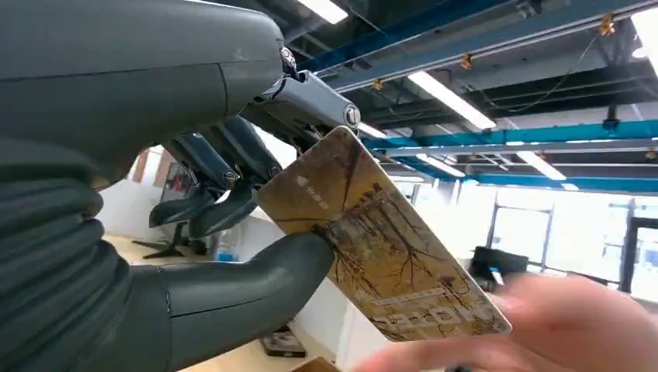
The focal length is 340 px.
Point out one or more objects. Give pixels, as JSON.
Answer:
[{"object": "card", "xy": [381, 248]}]

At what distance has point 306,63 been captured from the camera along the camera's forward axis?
151.62 inches

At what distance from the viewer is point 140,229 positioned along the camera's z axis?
152.4cm
